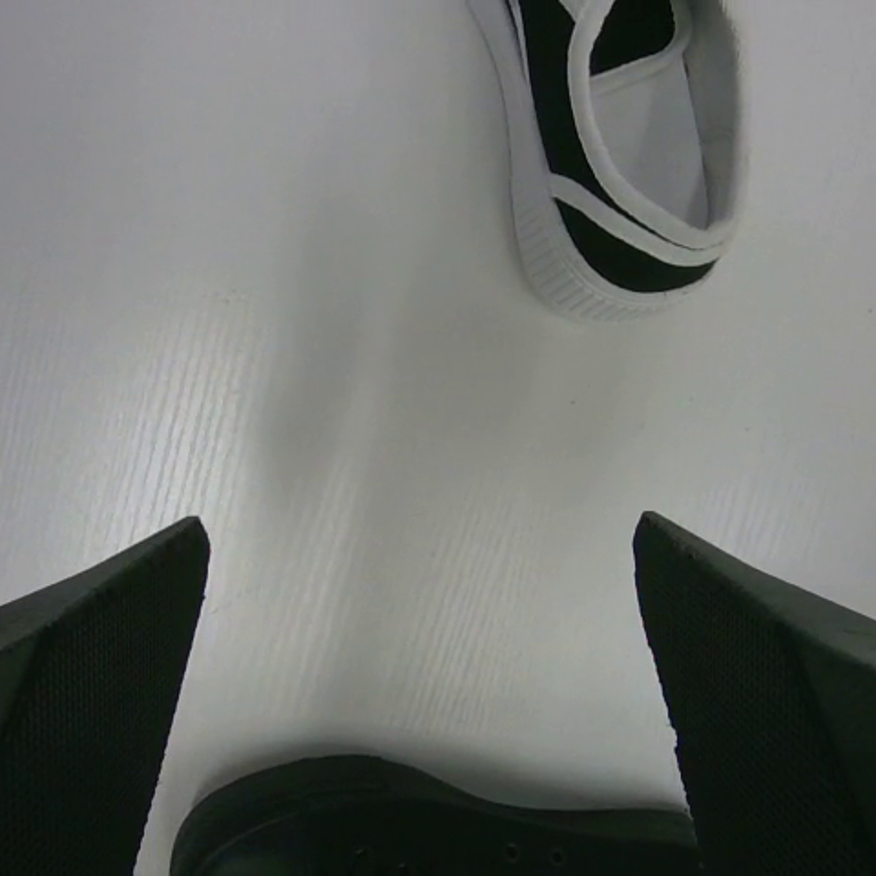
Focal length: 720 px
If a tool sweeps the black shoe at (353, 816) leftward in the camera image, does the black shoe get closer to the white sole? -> no
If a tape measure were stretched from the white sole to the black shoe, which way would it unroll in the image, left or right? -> left
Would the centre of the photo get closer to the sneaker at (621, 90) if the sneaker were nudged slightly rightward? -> no
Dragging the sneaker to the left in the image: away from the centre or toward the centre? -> toward the centre
